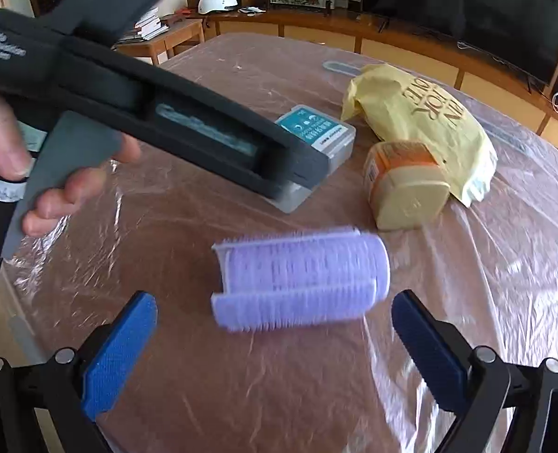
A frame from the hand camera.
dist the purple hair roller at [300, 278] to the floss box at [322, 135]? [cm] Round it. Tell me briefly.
Somewhere around 11 cm.
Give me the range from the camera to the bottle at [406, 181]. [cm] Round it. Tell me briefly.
Roughly 14 cm.
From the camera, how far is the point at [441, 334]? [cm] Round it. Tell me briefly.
About 8 cm from the camera.
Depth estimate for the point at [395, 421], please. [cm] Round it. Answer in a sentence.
Its depth is about 11 cm.
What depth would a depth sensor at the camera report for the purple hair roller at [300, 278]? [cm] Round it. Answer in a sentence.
The depth is 12 cm.
